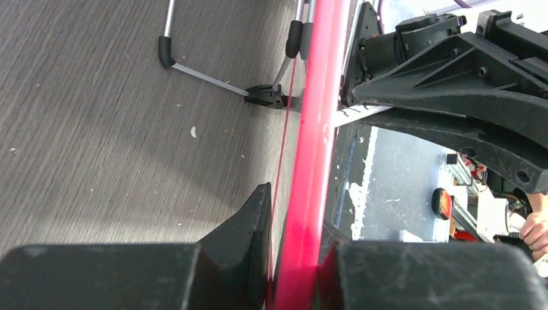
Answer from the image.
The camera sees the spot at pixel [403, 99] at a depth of 8.1 inches.
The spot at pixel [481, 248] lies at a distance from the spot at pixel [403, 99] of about 7.4 inches.
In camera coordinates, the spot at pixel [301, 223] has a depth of 2.6 inches.
